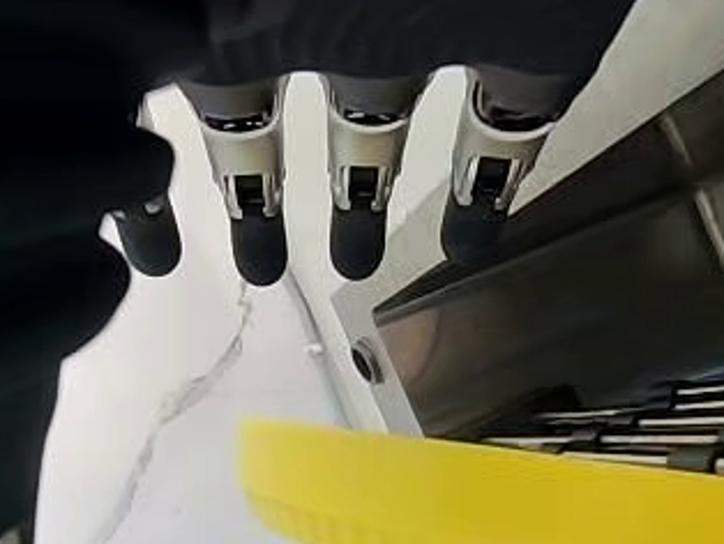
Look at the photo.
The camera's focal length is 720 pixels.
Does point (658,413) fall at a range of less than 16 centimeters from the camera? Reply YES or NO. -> NO
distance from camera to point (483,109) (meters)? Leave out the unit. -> 0.131
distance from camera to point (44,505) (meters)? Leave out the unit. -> 0.468
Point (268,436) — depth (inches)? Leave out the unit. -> 7.4
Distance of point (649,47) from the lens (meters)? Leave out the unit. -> 0.187
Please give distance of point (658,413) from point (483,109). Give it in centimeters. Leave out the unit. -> 19.4
